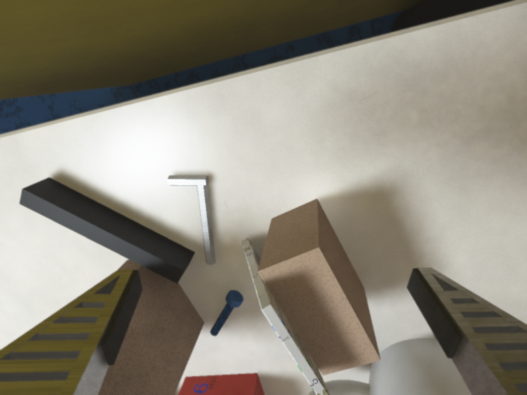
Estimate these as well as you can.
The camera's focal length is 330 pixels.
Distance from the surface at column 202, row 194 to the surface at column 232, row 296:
3 inches
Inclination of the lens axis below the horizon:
67 degrees
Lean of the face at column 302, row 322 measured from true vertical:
90 degrees
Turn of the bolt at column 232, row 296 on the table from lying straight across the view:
63 degrees
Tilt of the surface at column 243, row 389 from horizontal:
90 degrees
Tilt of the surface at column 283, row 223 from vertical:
0 degrees
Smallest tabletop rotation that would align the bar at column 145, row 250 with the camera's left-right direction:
27 degrees
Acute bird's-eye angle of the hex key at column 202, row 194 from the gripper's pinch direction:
86 degrees
